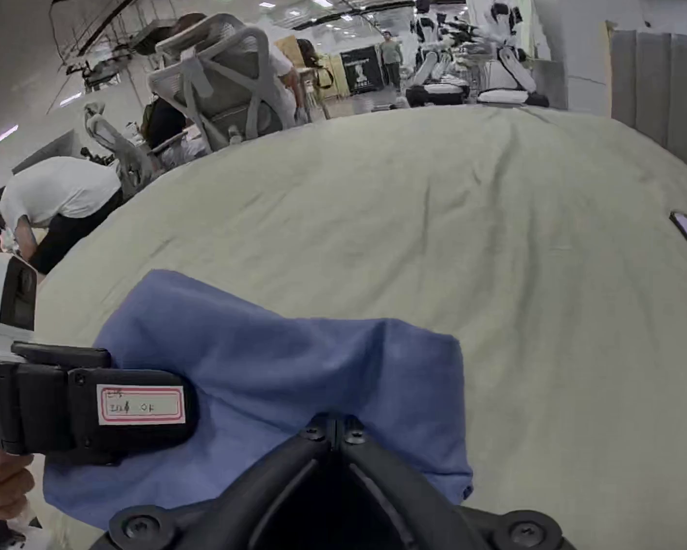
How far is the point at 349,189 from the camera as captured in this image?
352 mm

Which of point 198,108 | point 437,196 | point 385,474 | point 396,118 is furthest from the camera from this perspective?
point 198,108

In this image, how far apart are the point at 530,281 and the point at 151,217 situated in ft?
2.38

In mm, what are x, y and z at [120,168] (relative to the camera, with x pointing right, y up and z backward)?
(-1277, 642, -1192)

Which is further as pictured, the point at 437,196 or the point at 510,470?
the point at 437,196

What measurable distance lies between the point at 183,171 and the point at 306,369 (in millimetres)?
1136

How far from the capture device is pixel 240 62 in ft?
2.55

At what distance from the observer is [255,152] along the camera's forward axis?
29.15 inches

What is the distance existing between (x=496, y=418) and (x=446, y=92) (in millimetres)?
3614

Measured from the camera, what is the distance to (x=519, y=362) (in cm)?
13.3

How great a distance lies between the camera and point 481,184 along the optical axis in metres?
0.29

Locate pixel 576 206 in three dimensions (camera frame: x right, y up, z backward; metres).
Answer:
(0.252, 0.079, -0.226)

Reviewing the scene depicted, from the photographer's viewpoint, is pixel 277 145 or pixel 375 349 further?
pixel 277 145

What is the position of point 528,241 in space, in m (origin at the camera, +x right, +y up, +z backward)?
(0.158, 0.031, -0.204)

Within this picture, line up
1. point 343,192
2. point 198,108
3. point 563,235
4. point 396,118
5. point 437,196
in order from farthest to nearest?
point 198,108, point 396,118, point 343,192, point 437,196, point 563,235

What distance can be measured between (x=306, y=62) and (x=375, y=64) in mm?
5195

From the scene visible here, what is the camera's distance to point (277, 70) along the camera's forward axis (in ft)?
2.96

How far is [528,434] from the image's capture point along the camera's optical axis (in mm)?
103

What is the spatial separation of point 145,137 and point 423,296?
176.4 cm

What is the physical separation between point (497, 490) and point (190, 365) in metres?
0.17

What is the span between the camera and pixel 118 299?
0.29m

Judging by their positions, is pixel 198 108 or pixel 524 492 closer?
pixel 524 492

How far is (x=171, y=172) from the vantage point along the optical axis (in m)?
1.12
